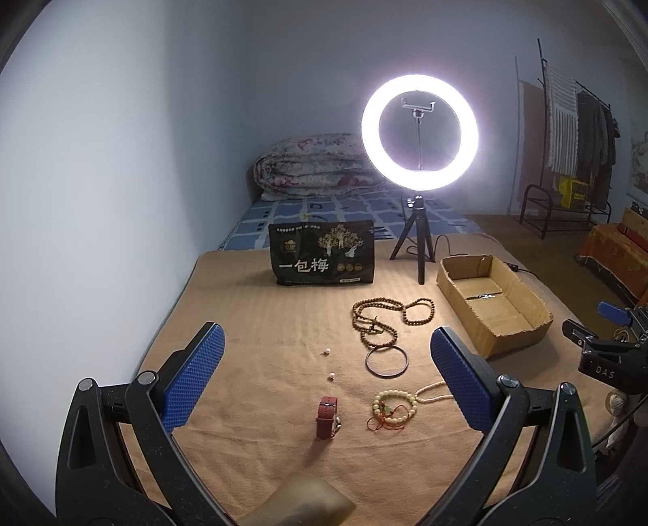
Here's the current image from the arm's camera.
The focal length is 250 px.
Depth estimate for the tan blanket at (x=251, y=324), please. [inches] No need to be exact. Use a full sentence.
From where the picture was taken, the tan blanket at (x=251, y=324) is about 18 inches away.

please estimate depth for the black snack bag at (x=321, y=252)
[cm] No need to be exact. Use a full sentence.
The black snack bag at (x=321, y=252) lies at roughly 56 centimetres from the camera.

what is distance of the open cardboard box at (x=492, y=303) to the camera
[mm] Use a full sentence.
Measured from the camera, the open cardboard box at (x=492, y=303) is 457 millimetres away.

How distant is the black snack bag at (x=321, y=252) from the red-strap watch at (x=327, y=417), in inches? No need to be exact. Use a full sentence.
Between the red-strap watch at (x=327, y=417) and the black snack bag at (x=321, y=252), the distance is 14 inches.

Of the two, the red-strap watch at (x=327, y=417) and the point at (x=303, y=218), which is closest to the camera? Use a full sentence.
Between the red-strap watch at (x=327, y=417) and the point at (x=303, y=218), the lens is nearest to the red-strap watch at (x=327, y=417).

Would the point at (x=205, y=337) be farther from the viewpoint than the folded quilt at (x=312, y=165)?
nope

